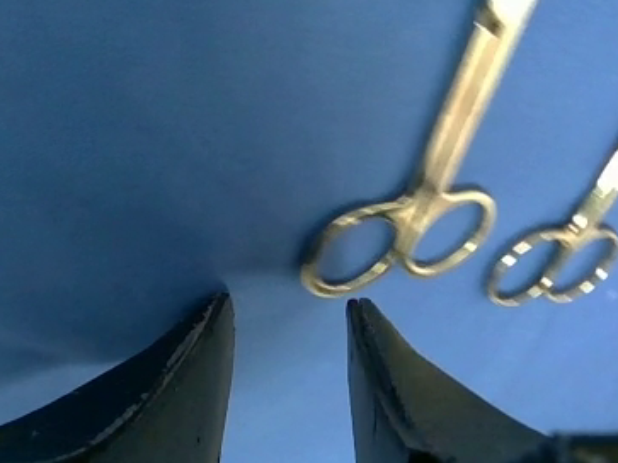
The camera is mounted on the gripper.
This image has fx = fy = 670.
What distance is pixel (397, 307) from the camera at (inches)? 7.1 in.
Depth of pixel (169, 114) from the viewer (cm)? 10.8 cm.
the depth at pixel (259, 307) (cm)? 15.3 cm.
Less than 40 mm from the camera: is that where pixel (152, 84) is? No.
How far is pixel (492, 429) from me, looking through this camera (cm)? 7.6 cm.
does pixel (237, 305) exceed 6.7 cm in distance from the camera Yes.
